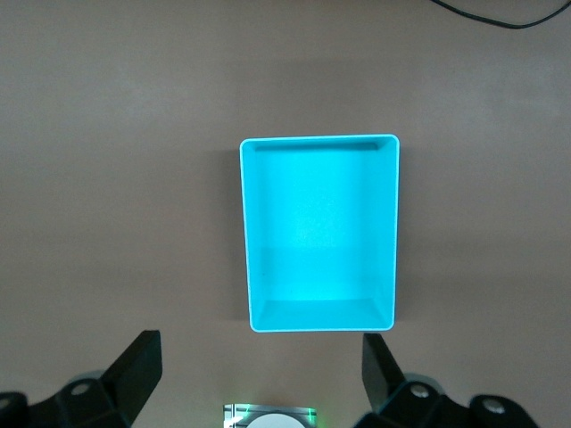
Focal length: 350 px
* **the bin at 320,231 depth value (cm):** 64
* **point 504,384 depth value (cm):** 69
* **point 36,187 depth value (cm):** 64
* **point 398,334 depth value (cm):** 67
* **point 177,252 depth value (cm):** 66
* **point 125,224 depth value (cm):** 65
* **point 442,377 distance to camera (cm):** 69
